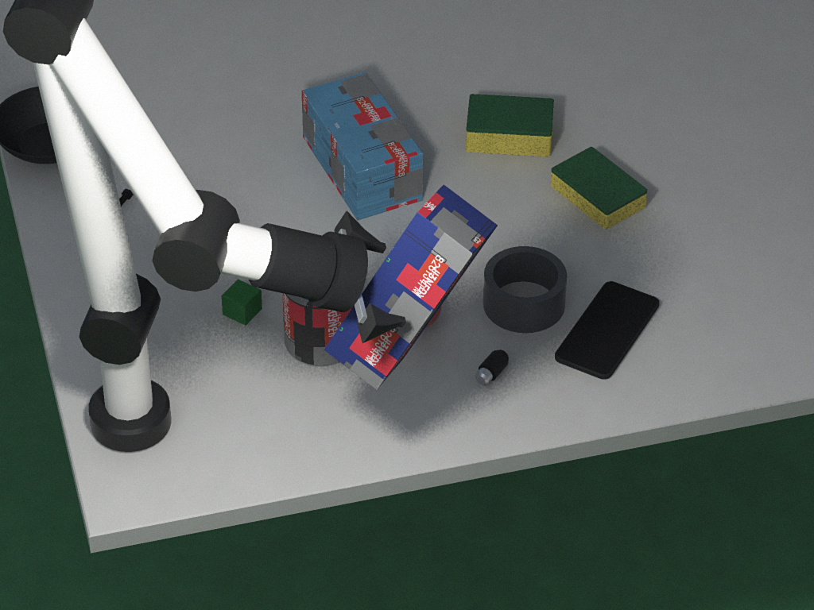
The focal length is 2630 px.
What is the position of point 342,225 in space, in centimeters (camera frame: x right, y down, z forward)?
(-6.7, -8.3, 273.3)

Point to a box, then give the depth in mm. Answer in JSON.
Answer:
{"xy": [362, 145], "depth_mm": 3172}

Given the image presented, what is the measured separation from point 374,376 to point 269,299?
0.384 meters

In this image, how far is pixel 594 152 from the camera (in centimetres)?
323.8

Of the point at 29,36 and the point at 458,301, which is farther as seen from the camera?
the point at 458,301

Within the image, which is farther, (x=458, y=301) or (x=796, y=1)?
(x=796, y=1)

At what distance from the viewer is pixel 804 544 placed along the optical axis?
370.0 centimetres

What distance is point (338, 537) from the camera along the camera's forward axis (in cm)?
370.6

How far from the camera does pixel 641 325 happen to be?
3054 millimetres

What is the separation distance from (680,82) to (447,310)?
0.519 meters

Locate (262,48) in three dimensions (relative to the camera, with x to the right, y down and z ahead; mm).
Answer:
(-188, -334, 3428)

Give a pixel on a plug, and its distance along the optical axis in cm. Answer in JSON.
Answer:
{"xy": [492, 367], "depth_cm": 298.5}

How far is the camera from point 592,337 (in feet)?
9.971

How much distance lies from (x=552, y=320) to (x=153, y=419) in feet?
1.595

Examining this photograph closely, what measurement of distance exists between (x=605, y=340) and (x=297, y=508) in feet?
1.379

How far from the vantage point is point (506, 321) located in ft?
10.006

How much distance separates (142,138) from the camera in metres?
2.558

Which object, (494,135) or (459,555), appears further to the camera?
(459,555)

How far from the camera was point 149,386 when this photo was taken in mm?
2896
